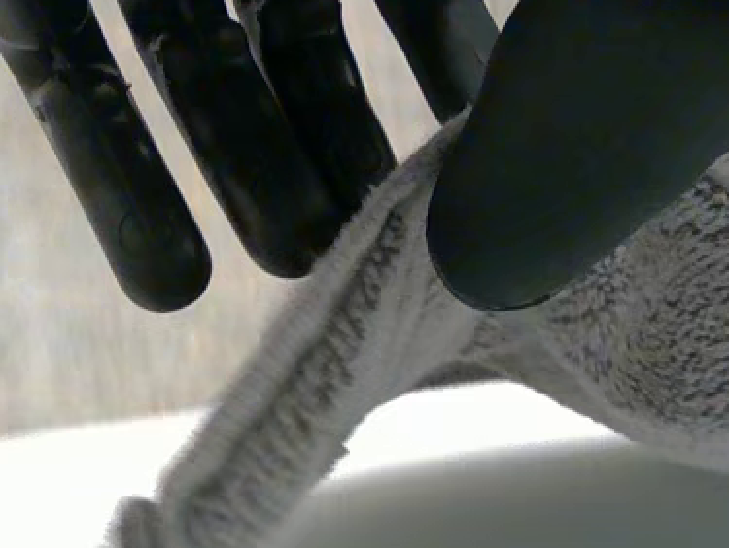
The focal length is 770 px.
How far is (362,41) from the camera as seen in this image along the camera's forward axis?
0.634 metres

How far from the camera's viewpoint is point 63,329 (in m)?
0.654

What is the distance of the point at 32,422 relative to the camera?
66.7 cm

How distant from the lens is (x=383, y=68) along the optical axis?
0.641 metres

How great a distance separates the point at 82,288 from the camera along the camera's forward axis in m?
0.649

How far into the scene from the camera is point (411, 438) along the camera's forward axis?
0.572 metres

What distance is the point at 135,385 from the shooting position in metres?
0.671

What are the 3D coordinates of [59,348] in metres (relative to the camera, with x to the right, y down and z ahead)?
(-0.261, 0.064, 0.657)

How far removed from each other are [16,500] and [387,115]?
1.357 feet

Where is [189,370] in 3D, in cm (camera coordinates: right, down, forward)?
(-15.3, 8.5, 67.4)

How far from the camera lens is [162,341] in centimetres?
66.6

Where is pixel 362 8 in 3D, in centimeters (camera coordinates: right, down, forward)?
(-0.1, -21.8, 62.8)

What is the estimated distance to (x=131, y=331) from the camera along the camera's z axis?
0.661m
